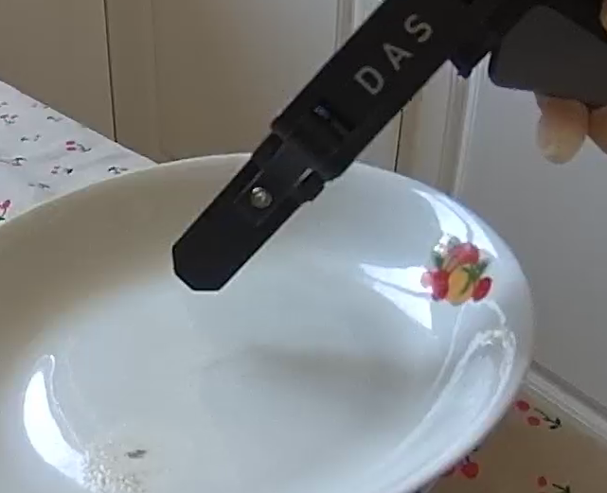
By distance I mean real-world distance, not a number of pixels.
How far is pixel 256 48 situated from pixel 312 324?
81.8 centimetres

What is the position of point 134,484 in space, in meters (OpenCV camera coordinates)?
(-0.038, 0.054, 0.151)

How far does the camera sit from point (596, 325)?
728mm

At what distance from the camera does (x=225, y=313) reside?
0.663ft

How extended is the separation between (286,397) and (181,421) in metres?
0.027

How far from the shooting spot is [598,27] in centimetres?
18.2

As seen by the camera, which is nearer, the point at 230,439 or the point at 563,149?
the point at 230,439

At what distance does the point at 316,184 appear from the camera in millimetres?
166

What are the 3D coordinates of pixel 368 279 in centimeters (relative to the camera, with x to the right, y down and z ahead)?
(1.9, 0.9, 20.5)

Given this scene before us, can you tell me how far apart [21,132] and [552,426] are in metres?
0.362

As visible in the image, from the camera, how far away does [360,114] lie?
0.150 m

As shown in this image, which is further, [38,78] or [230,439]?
[38,78]

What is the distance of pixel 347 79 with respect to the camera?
0.486ft

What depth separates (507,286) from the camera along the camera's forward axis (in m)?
0.166

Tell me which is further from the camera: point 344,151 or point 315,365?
point 315,365

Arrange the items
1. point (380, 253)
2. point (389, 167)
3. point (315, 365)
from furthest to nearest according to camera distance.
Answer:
point (389, 167) → point (380, 253) → point (315, 365)

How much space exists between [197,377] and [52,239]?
70 millimetres

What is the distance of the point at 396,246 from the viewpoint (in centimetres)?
20.6

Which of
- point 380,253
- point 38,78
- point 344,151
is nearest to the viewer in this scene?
point 344,151

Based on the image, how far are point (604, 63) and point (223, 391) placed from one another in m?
0.141

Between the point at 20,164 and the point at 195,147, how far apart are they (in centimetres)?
77.1

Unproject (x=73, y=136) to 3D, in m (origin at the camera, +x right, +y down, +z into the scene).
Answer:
(-0.143, -0.072, 0.428)

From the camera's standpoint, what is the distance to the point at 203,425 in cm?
16.9
